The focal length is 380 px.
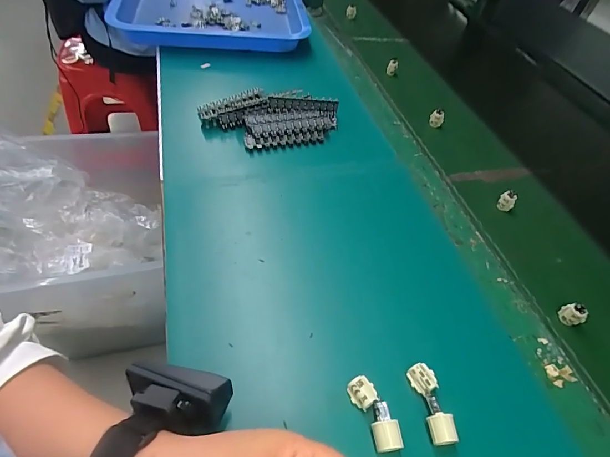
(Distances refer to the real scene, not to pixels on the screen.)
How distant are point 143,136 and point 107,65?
1.154 ft

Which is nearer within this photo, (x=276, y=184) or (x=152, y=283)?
(x=276, y=184)

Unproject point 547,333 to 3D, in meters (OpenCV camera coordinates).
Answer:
(0.234, 0.101, 0.364)

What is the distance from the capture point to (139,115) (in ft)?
4.758

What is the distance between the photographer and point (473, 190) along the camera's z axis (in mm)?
554

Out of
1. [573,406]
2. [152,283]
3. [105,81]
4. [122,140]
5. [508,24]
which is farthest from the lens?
[508,24]

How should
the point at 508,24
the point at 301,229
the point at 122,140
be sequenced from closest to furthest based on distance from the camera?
the point at 301,229
the point at 122,140
the point at 508,24

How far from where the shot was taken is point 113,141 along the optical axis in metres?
1.070

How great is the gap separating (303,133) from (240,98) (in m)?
0.117

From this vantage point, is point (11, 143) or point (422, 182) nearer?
point (422, 182)

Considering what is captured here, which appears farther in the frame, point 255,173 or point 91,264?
point 91,264

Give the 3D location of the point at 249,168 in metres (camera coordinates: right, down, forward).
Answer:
(-0.071, -0.076, 0.479)

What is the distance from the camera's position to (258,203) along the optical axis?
44.0 cm

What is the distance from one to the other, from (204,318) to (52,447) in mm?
189

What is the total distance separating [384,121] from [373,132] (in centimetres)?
4.0

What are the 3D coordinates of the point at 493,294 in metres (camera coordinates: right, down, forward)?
(0.192, 0.067, 0.385)

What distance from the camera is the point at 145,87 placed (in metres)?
1.262

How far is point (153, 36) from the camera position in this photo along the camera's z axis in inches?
24.26

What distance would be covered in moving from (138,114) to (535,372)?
151.6 centimetres

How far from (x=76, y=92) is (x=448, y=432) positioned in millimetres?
1406

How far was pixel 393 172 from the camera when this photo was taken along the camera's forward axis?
0.477 meters

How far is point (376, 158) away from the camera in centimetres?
49.5

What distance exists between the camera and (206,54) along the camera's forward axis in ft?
2.145
